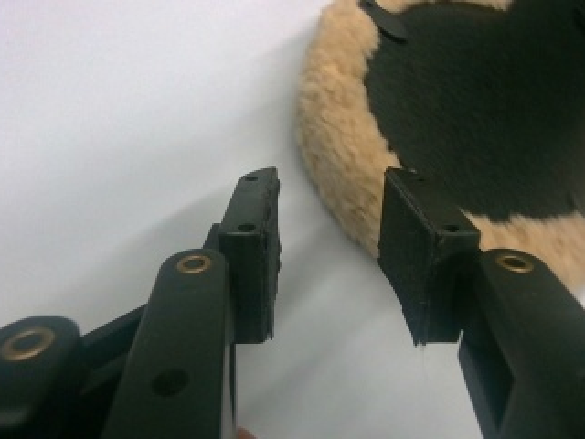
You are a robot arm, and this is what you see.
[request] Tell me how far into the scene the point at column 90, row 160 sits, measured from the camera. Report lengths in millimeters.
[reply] From the look of it, the point at column 90, row 160 is 140 millimeters from the camera.
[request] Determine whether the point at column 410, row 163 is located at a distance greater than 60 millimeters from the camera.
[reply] Yep.
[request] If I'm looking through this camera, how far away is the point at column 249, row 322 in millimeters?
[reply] From where the picture was taken, the point at column 249, row 322 is about 84 millimeters away.
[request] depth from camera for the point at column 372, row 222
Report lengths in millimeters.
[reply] The point at column 372, row 222 sits 115 millimeters from the camera.
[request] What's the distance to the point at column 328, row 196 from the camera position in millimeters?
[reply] The point at column 328, row 196 sits 133 millimeters from the camera.
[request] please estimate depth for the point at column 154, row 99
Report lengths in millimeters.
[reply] In this image, the depth of the point at column 154, row 99 is roughly 153 millimeters.
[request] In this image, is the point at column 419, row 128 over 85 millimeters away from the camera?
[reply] Yep.
